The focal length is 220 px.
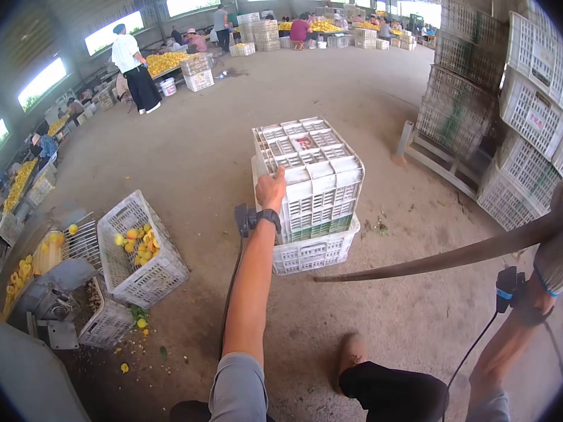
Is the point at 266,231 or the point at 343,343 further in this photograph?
the point at 343,343

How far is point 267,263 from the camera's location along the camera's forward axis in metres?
0.384

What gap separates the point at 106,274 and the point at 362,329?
3.639ft

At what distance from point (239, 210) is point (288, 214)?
0.702 ft

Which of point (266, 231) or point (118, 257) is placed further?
point (118, 257)

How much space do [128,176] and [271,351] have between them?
1.730m

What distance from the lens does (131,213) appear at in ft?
3.419

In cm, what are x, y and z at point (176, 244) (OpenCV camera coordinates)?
(-58.4, 18.5, 109.2)

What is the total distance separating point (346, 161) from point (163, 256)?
0.764m

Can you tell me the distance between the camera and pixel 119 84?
2278mm

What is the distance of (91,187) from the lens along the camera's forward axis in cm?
151.9

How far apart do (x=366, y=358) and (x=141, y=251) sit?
4.020 ft

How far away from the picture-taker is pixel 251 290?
33.0 cm

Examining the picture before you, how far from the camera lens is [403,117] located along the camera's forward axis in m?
1.734

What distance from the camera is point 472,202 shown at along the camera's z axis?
0.994m

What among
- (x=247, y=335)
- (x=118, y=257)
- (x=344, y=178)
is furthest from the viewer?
(x=118, y=257)

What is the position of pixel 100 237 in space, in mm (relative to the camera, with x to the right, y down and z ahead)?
(-940, 135, 827)

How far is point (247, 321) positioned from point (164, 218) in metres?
1.135

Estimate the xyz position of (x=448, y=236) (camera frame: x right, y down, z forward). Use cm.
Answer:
(92.3, 14.1, 92.6)

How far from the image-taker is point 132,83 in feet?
6.776

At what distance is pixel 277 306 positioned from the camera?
83.4 centimetres

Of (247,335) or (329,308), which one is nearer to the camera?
(247,335)

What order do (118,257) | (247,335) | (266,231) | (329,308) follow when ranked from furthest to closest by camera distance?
1. (118,257)
2. (329,308)
3. (266,231)
4. (247,335)
